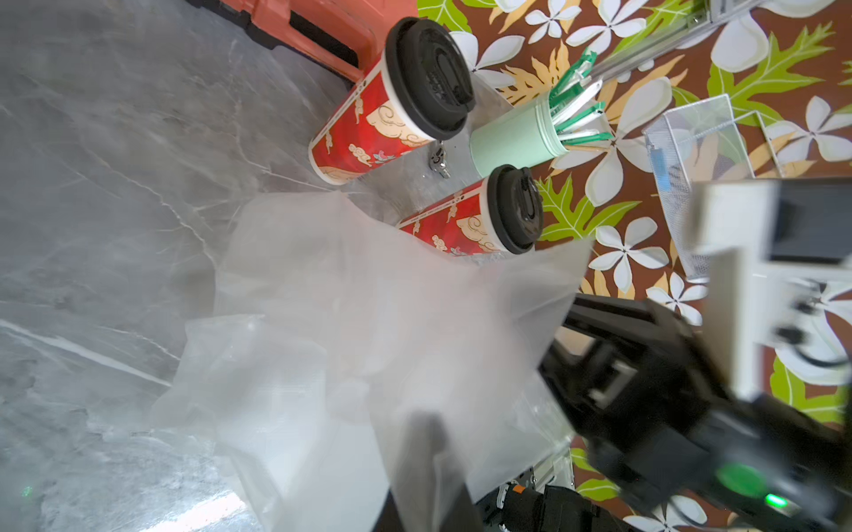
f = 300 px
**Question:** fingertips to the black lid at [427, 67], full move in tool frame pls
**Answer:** 0.3 cm right, 10.9 cm up and 19.4 cm forward

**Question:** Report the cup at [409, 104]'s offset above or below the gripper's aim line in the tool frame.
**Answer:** 8.7 cm up

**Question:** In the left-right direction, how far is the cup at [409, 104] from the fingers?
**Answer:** 1.0 cm left

